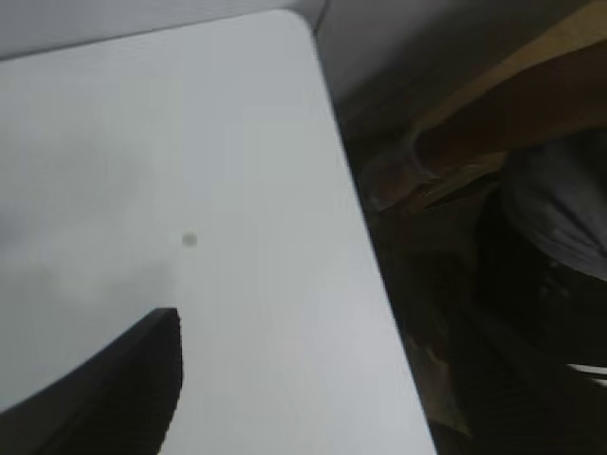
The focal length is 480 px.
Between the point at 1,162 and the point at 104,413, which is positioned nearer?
the point at 104,413

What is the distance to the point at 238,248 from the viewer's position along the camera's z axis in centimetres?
43.2

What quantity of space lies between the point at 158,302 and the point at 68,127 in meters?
0.175

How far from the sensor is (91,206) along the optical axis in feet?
1.369

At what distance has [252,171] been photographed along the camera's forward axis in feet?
1.481

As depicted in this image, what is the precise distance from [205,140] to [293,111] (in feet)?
0.295

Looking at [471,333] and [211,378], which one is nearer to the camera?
[471,333]

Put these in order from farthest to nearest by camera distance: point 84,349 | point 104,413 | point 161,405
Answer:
1. point 84,349
2. point 161,405
3. point 104,413

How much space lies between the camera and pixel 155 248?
0.419 metres

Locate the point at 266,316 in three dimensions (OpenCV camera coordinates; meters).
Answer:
(-0.034, 0.086, 0.422)

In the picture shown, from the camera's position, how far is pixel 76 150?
42.7cm

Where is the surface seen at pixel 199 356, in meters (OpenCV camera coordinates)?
(-0.089, 0.116, 0.405)

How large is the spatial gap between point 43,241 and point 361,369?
0.944 feet

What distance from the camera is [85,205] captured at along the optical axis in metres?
0.416

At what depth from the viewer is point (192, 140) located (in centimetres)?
44.8

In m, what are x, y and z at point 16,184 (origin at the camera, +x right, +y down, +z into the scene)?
(-0.242, -0.027, 0.410)

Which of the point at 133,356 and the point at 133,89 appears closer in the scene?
the point at 133,356

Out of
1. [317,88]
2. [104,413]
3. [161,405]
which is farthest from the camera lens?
[317,88]

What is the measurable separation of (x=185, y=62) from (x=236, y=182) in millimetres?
128

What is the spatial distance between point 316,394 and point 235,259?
134 mm

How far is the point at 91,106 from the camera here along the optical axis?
1.441 feet

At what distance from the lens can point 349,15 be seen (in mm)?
528

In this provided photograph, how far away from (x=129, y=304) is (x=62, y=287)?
0.054 metres
